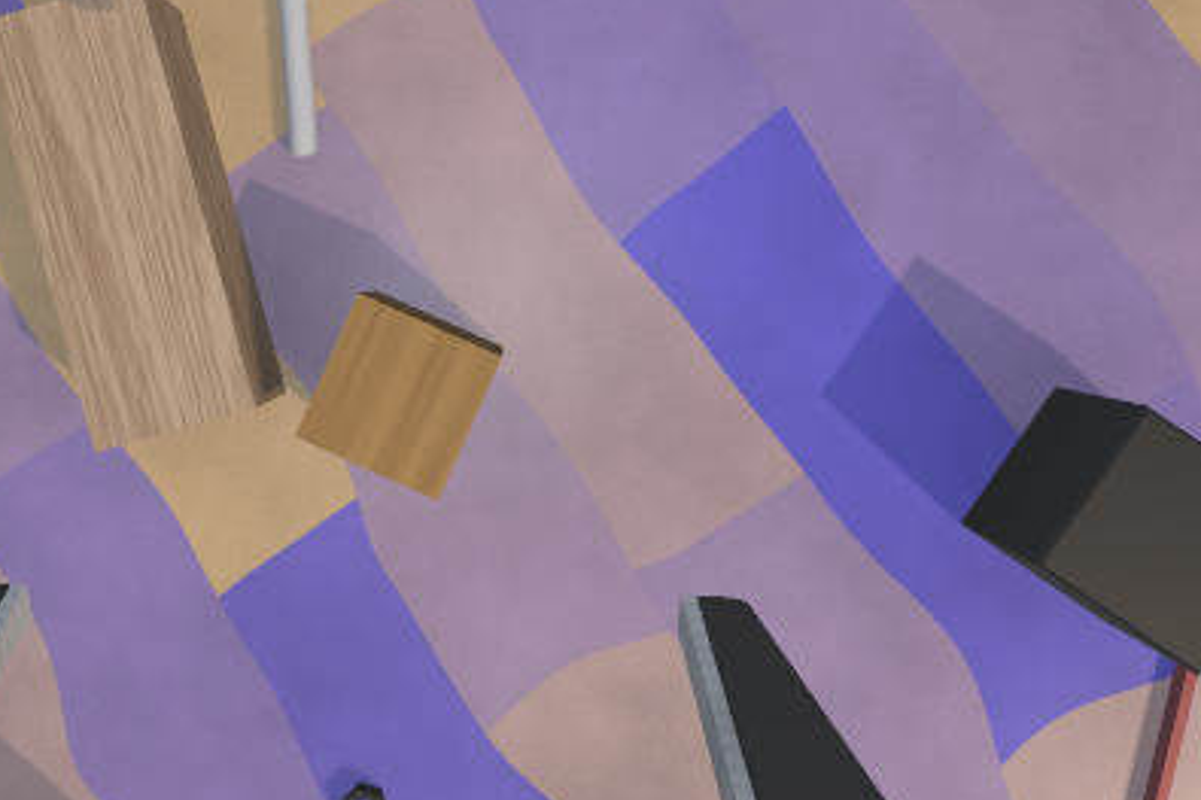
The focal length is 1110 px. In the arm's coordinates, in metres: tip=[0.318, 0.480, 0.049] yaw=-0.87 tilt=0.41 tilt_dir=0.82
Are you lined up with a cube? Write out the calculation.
Cube: pixel (399, 393)
Where the gripper would land: (431, 448)
Gap right in the image ~ -0.007 m
Gap up in the image ~ 0.011 m
Image right, in the arm's axes = (cos(yaw), sin(yaw)) = (cos(-0.87), sin(-0.87)) = (0.645, -0.764)
Image up, in the arm's axes = (-sin(yaw), cos(yaw)) = (0.764, 0.645)
Move = gap right * image right + gap up * image up = -0.007 * (0.645, -0.764) + 0.011 * (0.764, 0.645) = (0.004, 0.012) m
New position = tip + move = (0.318, 0.480) + (0.004, 0.012) = (0.322, 0.492) m
Distance to move = sqrt(0.004**2 + 0.012**2) = 0.013 m
Lined up (within 0.02 m)? 0.013 < 0.02, so yes
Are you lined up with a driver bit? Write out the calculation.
Driver bit: pixel (1169, 746)
Where the gripper would land: (431, 448)
Gap right in the image ~ 0.171 m
Gap up in the image ~ -0.069 m
Image right, in the arm's axes = (cos(yaw), sin(yaw)) = (cos(-0.87), sin(-0.87)) = (0.645, -0.764)
Image up, in the arm's axes = (-sin(yaw), cos(yaw)) = (0.764, 0.645)
Move = gap right * image right + gap up * image up = 0.171 * (0.645, -0.764) + (-0.069) * (0.764, 0.645) = (0.058, -0.175) m
New position = tip + move = (0.318, 0.480) + (0.058, -0.175) = (0.376, 0.305) m
Distance to move = sqrt(0.058**2 + (-0.175)**2) = 0.184 m
Lined up (within 0.02 m)? 0.184 >= 0.02, so no
